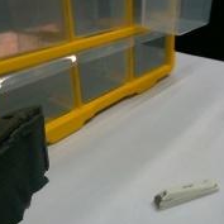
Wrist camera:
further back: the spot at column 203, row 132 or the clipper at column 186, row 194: The spot at column 203, row 132.
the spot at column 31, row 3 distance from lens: 31.0 cm.
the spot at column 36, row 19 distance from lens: 32.0 cm.
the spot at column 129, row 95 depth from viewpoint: 49.7 cm.
